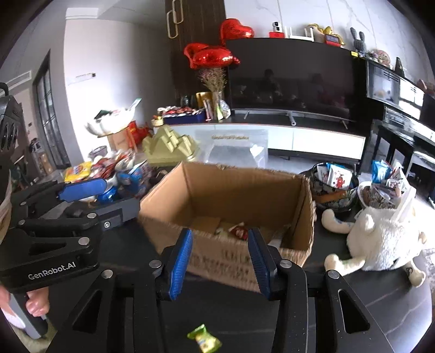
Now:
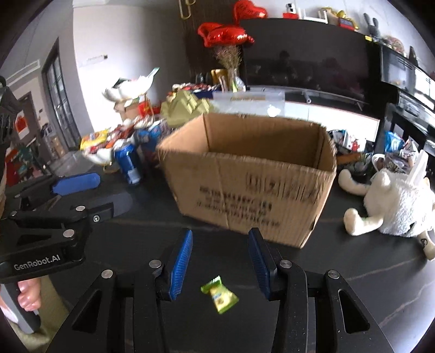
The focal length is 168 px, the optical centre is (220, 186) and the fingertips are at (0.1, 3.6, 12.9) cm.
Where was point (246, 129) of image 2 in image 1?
[227, 181]
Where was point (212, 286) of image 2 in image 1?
[197, 334]
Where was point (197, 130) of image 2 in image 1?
[176, 181]
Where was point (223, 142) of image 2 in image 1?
[204, 192]
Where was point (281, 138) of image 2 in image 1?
[262, 190]
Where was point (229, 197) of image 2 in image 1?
[208, 261]
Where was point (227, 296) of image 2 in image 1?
[211, 341]
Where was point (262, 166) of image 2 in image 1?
[236, 246]
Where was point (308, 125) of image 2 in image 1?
[291, 177]
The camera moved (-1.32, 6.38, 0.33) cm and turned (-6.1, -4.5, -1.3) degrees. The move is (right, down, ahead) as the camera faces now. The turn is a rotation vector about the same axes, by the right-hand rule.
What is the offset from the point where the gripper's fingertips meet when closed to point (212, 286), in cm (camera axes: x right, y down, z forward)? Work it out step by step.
Match in image 1: (197, 334)
Lens distortion: too large to triangulate
Depth by eye ≈ 19.7 cm
Right of the camera ≈ -1.0 cm
Down from the camera ≈ 13.5 cm
From the fingertips = (right, down, depth) - fingertips = (-1.0, 13.5, 19.7) - (0.1, 3.6, 12.9) = (-1.1, 9.9, 6.8) cm
Would closing now pinch that exact spot? no
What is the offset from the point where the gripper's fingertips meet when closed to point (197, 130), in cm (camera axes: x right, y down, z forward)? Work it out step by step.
Match in image 1: (176, 181)
Lens distortion: too large to triangulate
Depth by eye ≈ 31.0 cm
Right of the camera ≈ -4.4 cm
Down from the camera ≈ -11.0 cm
From the fingertips = (right, down, depth) - fingertips = (-4.4, -11.0, 31.0) - (0.1, 3.6, 12.9) = (-4.5, -14.6, 18.1) cm
Would closing now pinch that exact spot? no
